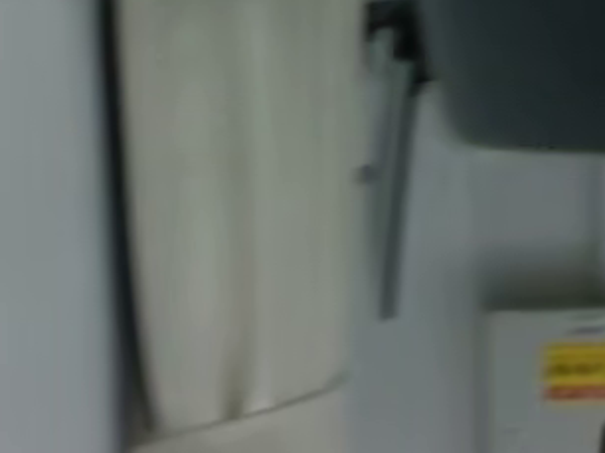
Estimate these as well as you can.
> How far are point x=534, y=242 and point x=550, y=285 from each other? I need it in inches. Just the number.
5.5
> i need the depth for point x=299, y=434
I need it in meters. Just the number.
0.992
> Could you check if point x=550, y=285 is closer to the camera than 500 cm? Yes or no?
Yes.
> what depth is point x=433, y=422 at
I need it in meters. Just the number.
3.726
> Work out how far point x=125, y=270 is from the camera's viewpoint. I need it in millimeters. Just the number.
964
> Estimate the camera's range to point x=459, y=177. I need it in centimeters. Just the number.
363.8
